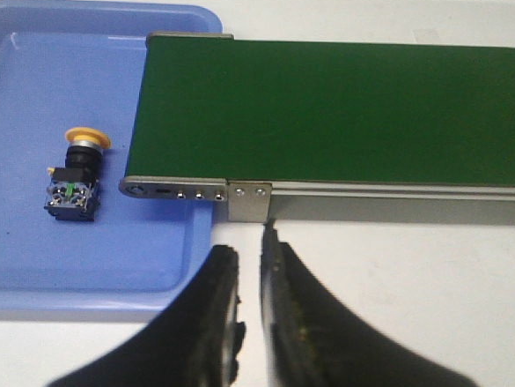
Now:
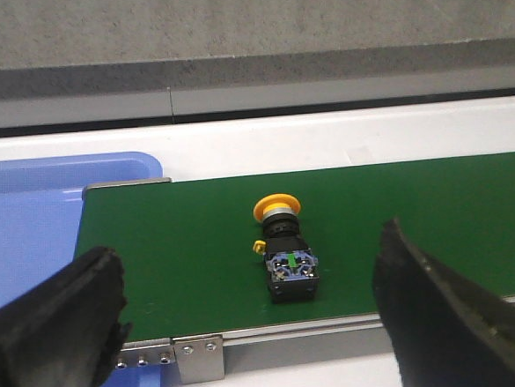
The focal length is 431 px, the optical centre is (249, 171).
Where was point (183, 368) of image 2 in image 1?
[232, 207]
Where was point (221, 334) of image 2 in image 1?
[271, 183]
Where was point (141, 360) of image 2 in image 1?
[198, 194]
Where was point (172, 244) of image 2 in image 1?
[231, 98]
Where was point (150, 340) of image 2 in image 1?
[208, 178]
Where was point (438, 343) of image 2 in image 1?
on the gripper
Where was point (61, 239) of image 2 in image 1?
[123, 84]
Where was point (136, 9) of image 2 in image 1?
out of view
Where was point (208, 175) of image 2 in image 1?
[266, 40]
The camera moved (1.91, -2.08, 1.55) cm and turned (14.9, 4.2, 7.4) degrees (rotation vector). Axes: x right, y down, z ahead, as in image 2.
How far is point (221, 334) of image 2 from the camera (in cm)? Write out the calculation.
In image 1: (271, 183)
Lens distortion: small
With the camera's turn undone = (271, 183) rotated by (-14.9, -4.2, -7.4) degrees = (248, 297)
Shift in y = 297 − 334 = -37 px
Pixels from centre = 297 − 171 = 126 px
Depth = (focal length × move down − pixels from centre × move ahead) / shift = (431 × (-2.08) − 126 × 1.55) / (-37) = (-896.48 − 195.3) / (-37) = -1091.78 / (-37) = 29.5 cm
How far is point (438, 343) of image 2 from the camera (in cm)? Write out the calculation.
In image 1: it moves with the camera, so can't triangulate
Estimated depth ≈ 8.3 cm
